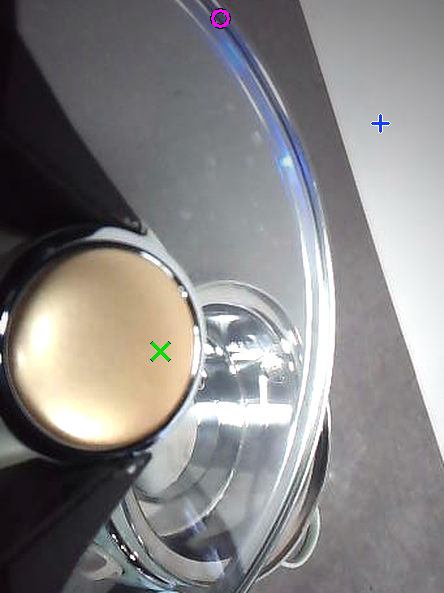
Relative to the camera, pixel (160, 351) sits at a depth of 109 millimetres.
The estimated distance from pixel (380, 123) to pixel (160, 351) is 798 millimetres.
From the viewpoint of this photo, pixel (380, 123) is 831 millimetres away.
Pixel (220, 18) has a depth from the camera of 180 millimetres.
